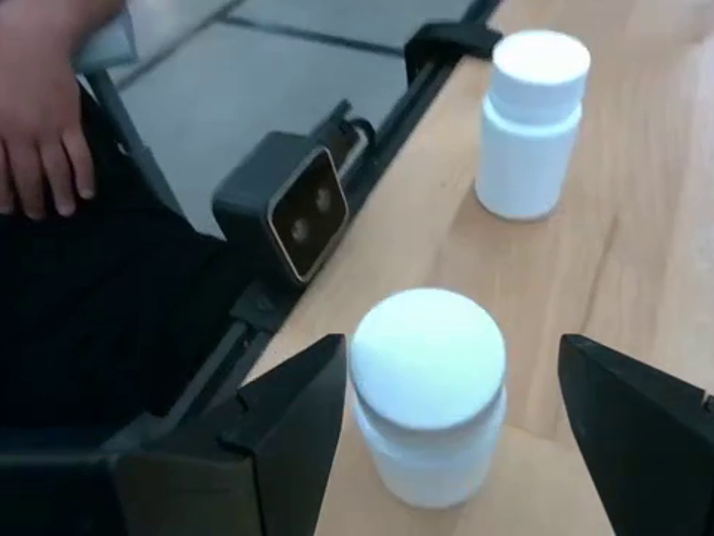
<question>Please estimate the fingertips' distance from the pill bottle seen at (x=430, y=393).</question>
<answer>1.3 cm</answer>
